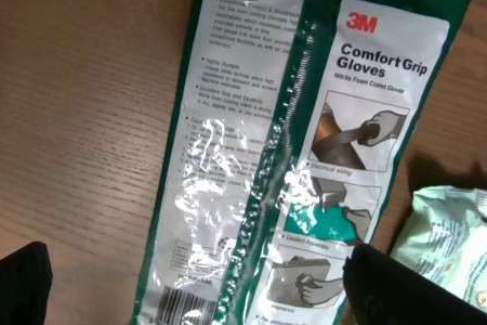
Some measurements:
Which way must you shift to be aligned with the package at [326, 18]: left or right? Right
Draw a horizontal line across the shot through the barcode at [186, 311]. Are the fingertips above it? Yes
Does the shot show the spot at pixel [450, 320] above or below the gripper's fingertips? Below
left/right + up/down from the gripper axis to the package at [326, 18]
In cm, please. 6.7 centimetres right and 4.8 centimetres up
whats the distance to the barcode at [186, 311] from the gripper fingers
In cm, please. 15.5 centimetres
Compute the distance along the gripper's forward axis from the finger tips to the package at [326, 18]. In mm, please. 115 millimetres
